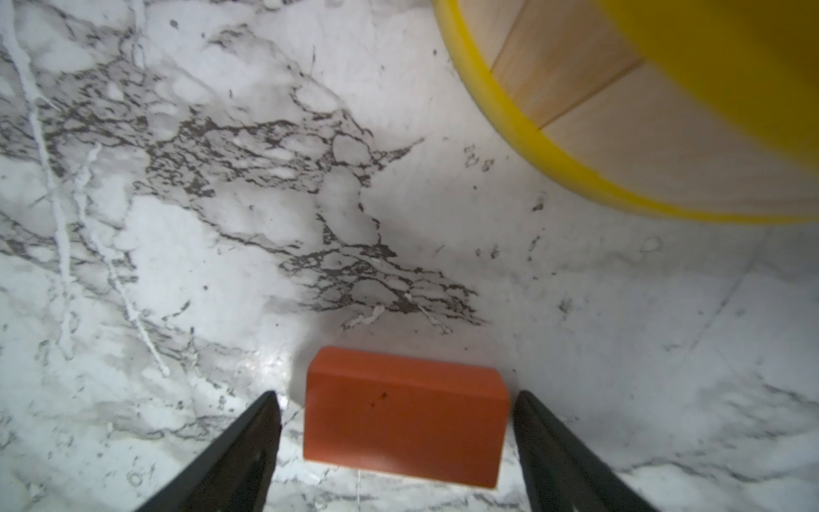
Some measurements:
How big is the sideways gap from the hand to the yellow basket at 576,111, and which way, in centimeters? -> 4 right
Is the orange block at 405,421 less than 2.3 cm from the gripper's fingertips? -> yes
